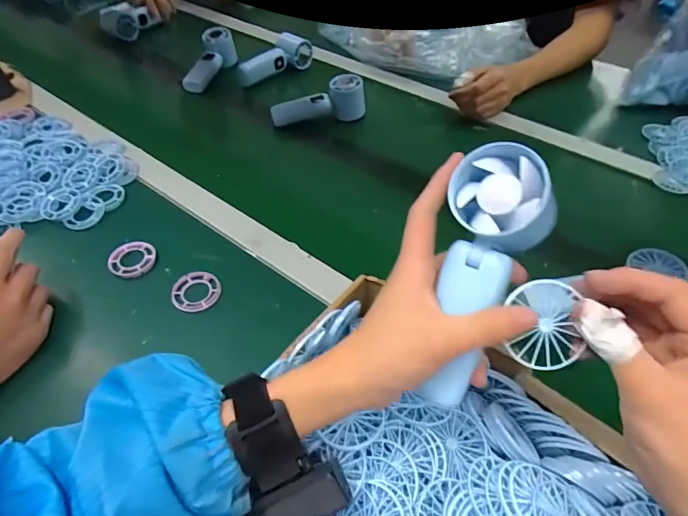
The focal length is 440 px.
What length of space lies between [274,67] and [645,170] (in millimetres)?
648

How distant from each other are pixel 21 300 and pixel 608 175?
0.923m

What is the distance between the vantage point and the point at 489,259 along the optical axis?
256mm

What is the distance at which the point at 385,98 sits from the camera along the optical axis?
31.99 inches

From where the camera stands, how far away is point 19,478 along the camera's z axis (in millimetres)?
218

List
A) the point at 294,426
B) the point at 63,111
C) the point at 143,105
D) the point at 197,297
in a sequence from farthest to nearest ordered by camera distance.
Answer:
the point at 143,105
the point at 63,111
the point at 197,297
the point at 294,426

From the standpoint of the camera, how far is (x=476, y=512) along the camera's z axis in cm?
27.8

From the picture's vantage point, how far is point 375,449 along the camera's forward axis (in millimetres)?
306

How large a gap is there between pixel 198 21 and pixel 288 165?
1.816 feet

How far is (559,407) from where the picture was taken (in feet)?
1.099

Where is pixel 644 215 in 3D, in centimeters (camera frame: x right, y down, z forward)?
(54.6, -7.7, 79.1)

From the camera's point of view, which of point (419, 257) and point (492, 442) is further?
point (492, 442)

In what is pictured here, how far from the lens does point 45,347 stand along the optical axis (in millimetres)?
455

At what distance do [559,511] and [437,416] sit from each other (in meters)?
0.094

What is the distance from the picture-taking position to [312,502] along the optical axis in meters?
0.260

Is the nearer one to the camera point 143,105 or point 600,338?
point 600,338

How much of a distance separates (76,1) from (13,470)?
1.360 m

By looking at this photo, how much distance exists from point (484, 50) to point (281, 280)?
61.7 centimetres

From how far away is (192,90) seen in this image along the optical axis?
796mm

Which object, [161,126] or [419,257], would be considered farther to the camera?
[161,126]

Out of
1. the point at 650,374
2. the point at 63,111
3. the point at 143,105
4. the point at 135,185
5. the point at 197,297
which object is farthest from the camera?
the point at 143,105

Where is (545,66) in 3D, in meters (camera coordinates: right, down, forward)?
(0.363, -0.344, 0.785)

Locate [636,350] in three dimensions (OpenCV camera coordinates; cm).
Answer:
(14.9, 4.7, 22.2)
